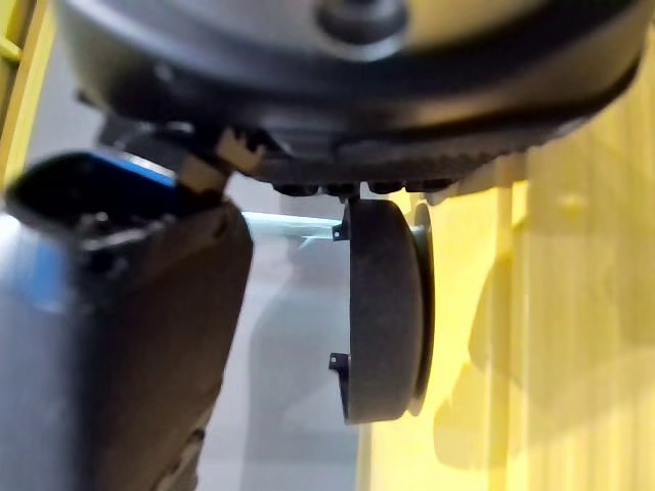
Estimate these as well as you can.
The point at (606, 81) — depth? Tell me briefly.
About 5.0 cm.
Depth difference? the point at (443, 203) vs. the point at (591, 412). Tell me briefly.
Around 6.3 cm, I think.
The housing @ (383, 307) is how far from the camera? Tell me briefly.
About 14.5 cm from the camera.
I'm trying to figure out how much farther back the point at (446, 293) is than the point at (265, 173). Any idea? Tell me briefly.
The gap is 5.1 cm.
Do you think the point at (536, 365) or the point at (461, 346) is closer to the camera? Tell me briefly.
the point at (536, 365)
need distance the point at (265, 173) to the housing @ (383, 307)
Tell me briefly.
Close to 9.4 cm.
